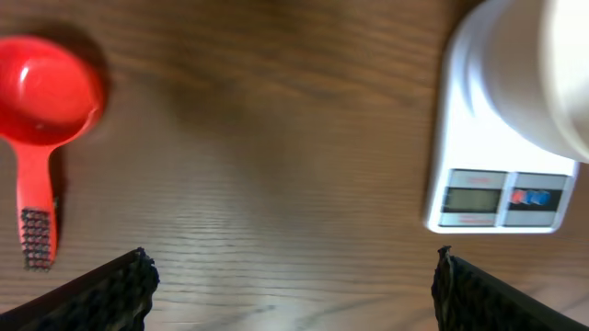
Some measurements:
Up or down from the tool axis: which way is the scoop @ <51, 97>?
Move the gripper up.

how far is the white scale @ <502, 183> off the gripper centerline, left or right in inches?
For the white scale: 7.5 inches right.

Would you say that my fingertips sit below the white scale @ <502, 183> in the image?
Yes.

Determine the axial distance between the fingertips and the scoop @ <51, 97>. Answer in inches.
5.0 inches in the pointing direction.

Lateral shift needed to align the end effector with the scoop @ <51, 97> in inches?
Around 6.5 inches left.

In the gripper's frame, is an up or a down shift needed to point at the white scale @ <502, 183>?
Move down.

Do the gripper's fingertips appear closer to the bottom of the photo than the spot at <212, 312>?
No.

